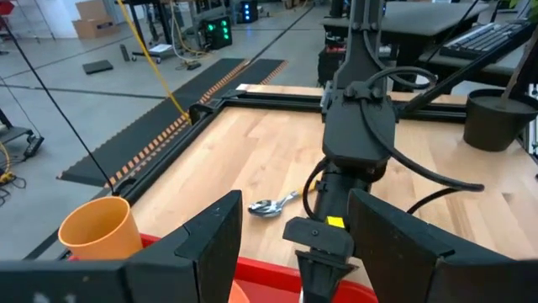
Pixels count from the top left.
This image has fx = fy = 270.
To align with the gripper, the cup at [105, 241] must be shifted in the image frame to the right.
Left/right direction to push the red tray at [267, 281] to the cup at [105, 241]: left.
